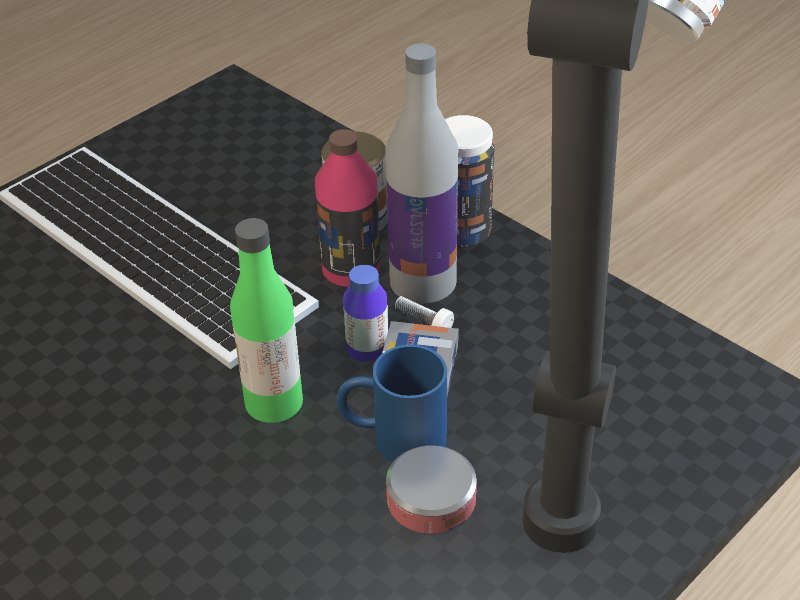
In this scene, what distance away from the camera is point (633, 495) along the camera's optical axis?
1207 mm

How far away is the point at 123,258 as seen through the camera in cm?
145.2

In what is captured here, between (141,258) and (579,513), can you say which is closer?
(579,513)

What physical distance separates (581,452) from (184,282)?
0.54 metres

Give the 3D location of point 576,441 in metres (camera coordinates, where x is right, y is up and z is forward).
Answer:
(0.150, -0.120, 1.072)

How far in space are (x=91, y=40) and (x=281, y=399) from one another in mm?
2069

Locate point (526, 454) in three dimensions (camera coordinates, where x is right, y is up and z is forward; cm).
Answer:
(12.5, -15.3, 124.7)

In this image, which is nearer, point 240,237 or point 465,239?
point 240,237

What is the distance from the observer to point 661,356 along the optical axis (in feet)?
4.41

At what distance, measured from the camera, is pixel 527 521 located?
115.9cm

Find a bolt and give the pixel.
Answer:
(425, 313)

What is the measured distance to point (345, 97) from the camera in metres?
2.89

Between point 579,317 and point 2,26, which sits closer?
point 579,317

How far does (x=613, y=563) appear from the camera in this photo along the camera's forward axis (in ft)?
3.77

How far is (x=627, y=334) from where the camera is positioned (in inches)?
53.87

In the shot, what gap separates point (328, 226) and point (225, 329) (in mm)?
159

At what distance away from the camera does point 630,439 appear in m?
1.26

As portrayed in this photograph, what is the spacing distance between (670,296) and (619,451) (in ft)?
3.85
